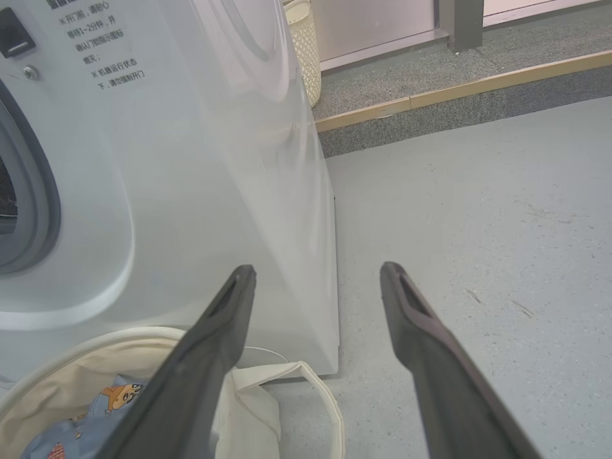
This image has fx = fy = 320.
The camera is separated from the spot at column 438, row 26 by 40.0 inches.
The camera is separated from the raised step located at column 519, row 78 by 30.0 inches.
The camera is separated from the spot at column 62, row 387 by 14.7 inches.
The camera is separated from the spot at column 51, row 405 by 14.7 inches.
